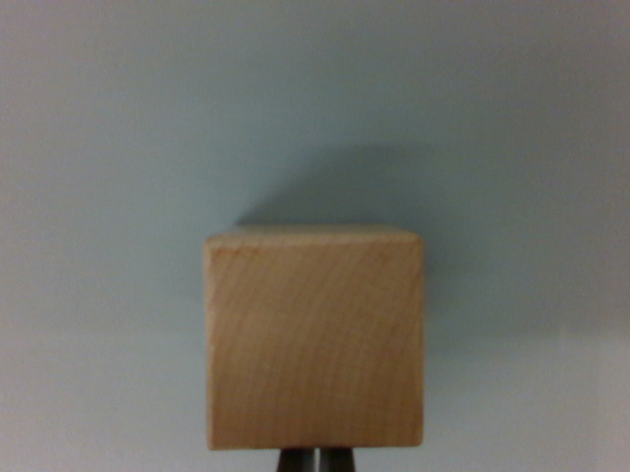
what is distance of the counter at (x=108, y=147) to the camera It's about 15.5 cm away.
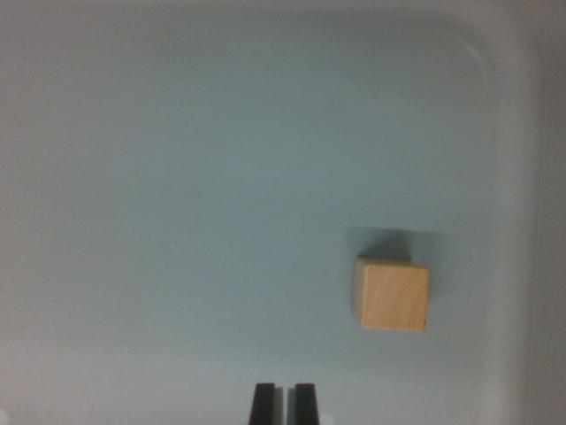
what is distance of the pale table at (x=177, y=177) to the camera It's about 40.2 cm away.
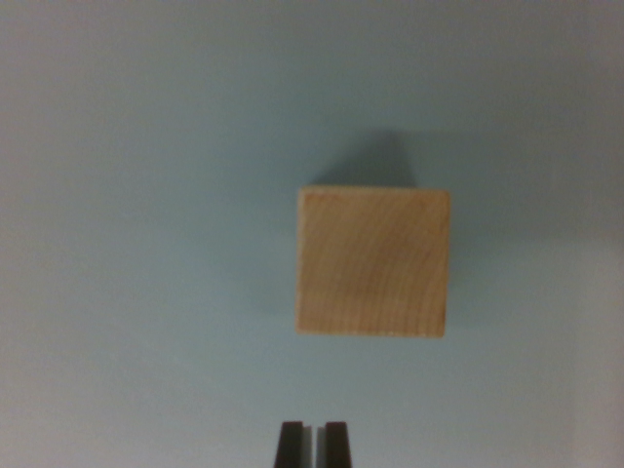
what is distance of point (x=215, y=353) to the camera It's about 21.7 cm away.
